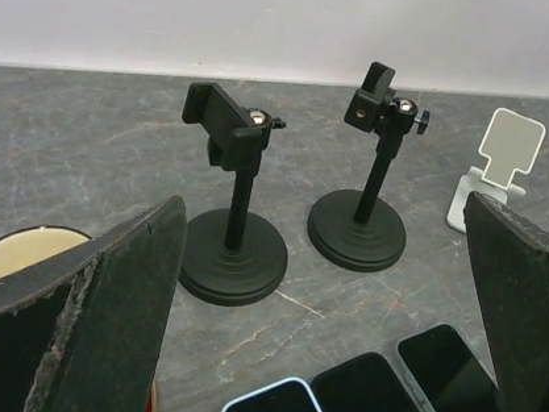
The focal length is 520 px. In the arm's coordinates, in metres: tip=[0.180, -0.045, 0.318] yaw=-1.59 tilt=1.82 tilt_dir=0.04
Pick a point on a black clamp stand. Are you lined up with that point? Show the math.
Black clamp stand: pixel (357, 231)
Where the gripper would land if it went straight down: below the picture
Offset right in the picture ≈ 0.099 m
Offset up in the picture ≈ 0.287 m
Picture right, in the arm's axes = (cos(yaw), sin(yaw)) = (cos(-1.59), sin(-1.59)) = (-0.019, -1.000)
Picture up, in the arm's axes = (-sin(yaw), cos(yaw)) = (1.000, -0.019)
Move = offset right × picture right + offset up × picture up = 0.099 × (-0.019, -1.000) + 0.287 × (1.000, -0.019) = (0.285, -0.104) m
Target = tip + move = (0.180, -0.045) + (0.285, -0.104) = (0.465, -0.149) m
Distance to move = √(0.285² + (-0.104)²) = 0.303 m
Lined up (within 0.02 m)? 0.303 ≥ 0.02, so no
